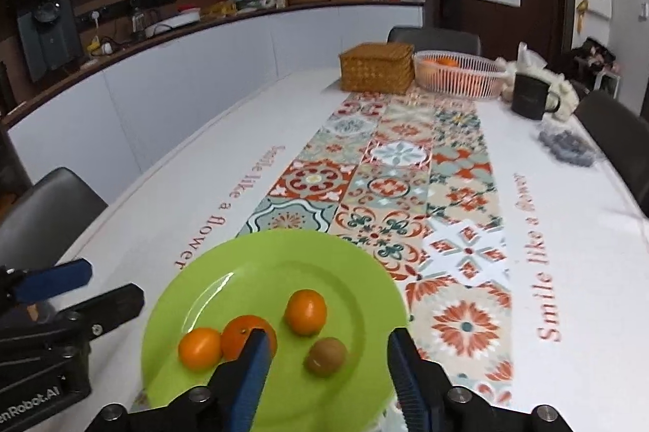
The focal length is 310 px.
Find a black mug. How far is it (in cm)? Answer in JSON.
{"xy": [532, 91], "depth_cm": 49.6}
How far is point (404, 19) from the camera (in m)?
1.278
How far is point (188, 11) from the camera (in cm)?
101.9
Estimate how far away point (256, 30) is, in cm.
136.8
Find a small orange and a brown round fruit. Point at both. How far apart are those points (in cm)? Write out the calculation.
Small orange: at (306, 311), depth: about 22.6 cm
Brown round fruit: at (325, 356), depth: about 20.5 cm
Difference across the image: about 3.2 cm
Depth difference = 22.6 - 20.5 = 2.1 cm
Distance = sqrt(difference across the image^2 + depth difference^2) = sqrt(3.2^2 + 2.1^2) = 3.8 cm
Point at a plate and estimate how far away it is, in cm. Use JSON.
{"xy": [306, 417], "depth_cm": 18.6}
